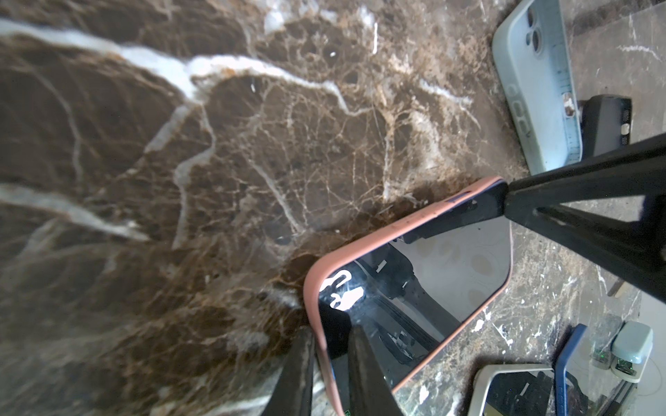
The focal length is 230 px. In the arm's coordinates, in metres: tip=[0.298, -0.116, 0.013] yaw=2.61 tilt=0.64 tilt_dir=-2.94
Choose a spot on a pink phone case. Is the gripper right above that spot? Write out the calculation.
Pink phone case: pixel (314, 287)
Spot straight below the gripper: (328, 342)
Error right in the picture ≈ -0.006 m
Error up in the picture ≈ 0.023 m
Picture right, in the arm's axes = (cos(yaw), sin(yaw)) = (cos(2.61), sin(2.61)) = (-0.862, 0.507)
Picture up, in the arm's axes = (-sin(yaw), cos(yaw)) = (-0.507, -0.862)
Move = error right × picture right + error up × picture up = -0.006 × (-0.862, 0.507) + 0.023 × (-0.507, -0.862) = (-0.006, -0.023) m
Target = tip + move = (0.298, -0.116) + (-0.006, -0.023) = (0.292, -0.139) m
Distance to move = √((-0.006)² + (-0.023)²) = 0.024 m
Lined up (within 0.02 m)? 0.024 ≥ 0.02, so no
